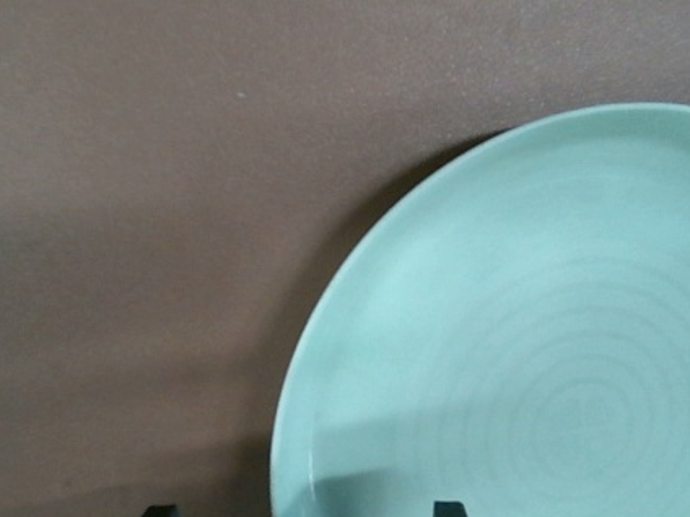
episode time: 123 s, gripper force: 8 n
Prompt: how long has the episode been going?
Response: 123 s

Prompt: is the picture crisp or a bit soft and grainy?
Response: it's a bit soft and grainy.

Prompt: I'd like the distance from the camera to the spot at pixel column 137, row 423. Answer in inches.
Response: 6.3 inches.

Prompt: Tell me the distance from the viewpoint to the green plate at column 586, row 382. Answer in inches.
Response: 7.1 inches.

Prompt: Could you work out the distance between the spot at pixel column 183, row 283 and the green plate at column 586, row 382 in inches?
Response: 4.6 inches.

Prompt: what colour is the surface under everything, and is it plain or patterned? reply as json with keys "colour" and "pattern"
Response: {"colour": "brown", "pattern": "plain"}

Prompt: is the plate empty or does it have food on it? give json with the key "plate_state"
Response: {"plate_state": "empty"}

